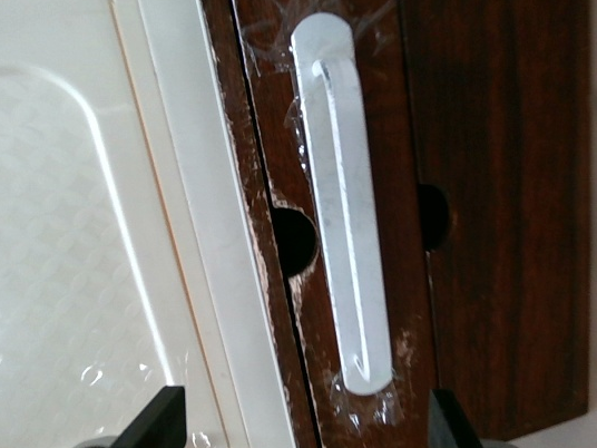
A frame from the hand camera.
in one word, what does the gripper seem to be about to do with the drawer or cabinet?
opening
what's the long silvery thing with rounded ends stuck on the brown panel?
a handle
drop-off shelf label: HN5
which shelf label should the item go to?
it should go to the shelf labeled HN5.
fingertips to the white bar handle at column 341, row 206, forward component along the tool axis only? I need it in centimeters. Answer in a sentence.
Moving straight along its axis, the tool tip reaches the level of the white bar handle at column 341, row 206 after 6.9 cm.
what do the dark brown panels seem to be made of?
dark stained wood
